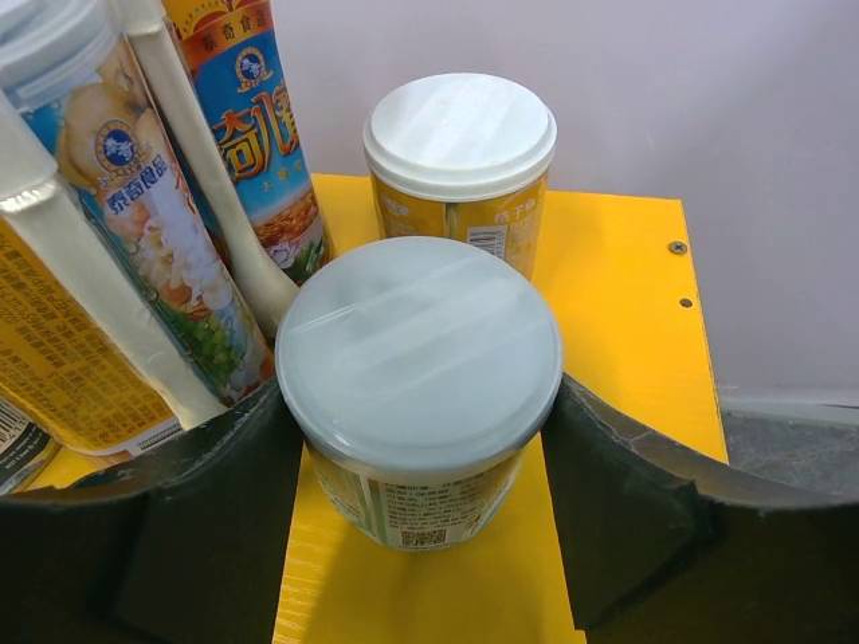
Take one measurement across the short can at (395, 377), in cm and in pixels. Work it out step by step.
Real size ≈ 6.4 cm
Edges: (282, 320), (527, 445)
Size in the image = √((527 − 282)² + (445 − 320)²) = 275 px
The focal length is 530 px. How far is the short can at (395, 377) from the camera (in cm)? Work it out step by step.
Depth = focal length × real size / size in the image = 530 × 6.4 / 275 = 12.3 cm
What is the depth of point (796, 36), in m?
0.300
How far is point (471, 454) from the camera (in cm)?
10.8
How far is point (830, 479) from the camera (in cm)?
51.9
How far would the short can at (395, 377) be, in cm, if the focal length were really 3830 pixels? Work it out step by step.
Depth = focal length × real size / size in the image = 3830 × 6.4 / 275 = 89.1 cm
